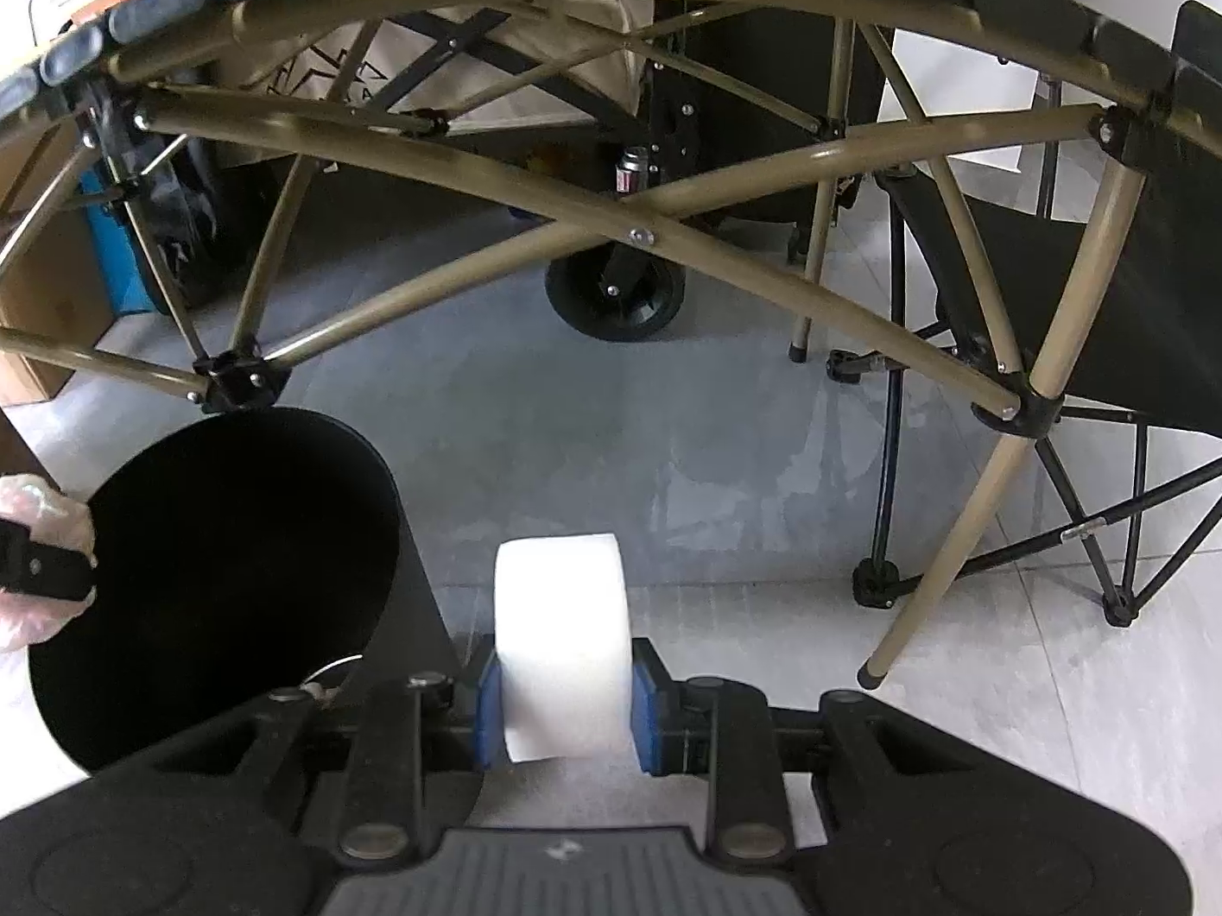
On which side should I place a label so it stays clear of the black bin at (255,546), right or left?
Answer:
Right.
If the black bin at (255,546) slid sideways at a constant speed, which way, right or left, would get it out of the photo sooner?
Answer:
Left.
